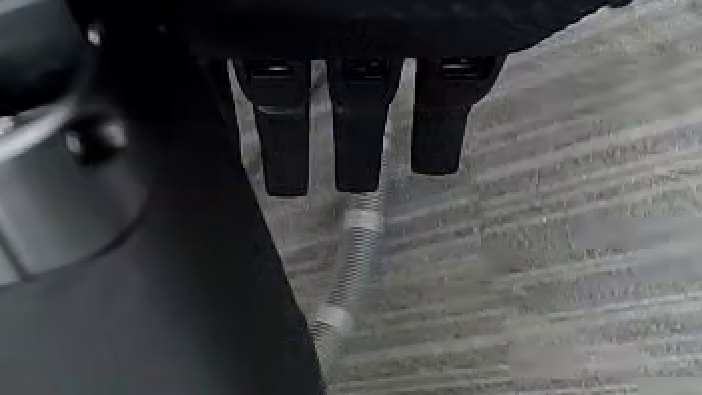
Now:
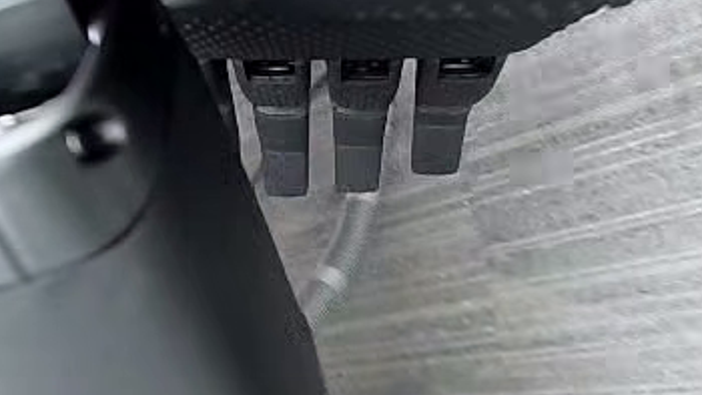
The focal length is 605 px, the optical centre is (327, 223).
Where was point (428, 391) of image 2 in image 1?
out of view
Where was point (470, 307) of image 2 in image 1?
[481, 343]
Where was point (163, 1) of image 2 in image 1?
on the gripper
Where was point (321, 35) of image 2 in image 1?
on the gripper
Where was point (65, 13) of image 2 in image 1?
on the gripper
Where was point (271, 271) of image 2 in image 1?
on the gripper
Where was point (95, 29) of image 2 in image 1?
on the gripper
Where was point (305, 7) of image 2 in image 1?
on the gripper
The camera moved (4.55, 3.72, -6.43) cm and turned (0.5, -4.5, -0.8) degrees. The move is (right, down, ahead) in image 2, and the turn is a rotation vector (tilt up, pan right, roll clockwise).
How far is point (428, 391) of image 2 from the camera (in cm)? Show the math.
In image 1: out of view, so can't triangulate
Estimated depth ≈ 67.8 cm
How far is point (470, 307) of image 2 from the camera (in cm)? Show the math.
In image 1: (481, 343)
Lens distortion: small
With the camera's turn undone = (481, 343) rotated by (-0.5, 4.5, 0.8) degrees = (531, 354)
Shift in x = 531 − 470 = 61 px
Pixels from centre = 531 − 327 = 204 px
Depth = (focal length × move right − pixels from centre × move ahead) / shift = (605 × 4.55 − 204 × (-6.43)) / 61 = (2752.75 − (-1311.72)) / 61 = 4064.47 / 61 = 66.6 cm
